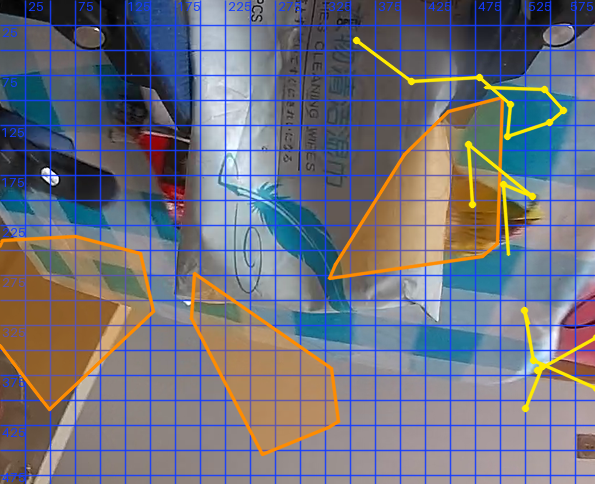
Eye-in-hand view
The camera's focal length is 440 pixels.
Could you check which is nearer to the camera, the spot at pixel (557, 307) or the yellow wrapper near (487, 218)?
yellow wrapper near (487, 218)

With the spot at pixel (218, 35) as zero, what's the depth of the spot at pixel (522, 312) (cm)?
20.9

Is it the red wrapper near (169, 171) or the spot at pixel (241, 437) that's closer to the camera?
red wrapper near (169, 171)

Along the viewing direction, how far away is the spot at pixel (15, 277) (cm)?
144.8

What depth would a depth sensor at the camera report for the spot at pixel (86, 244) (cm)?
42.0

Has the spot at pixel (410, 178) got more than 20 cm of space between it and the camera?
nope

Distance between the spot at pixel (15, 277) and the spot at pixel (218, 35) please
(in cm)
173.7

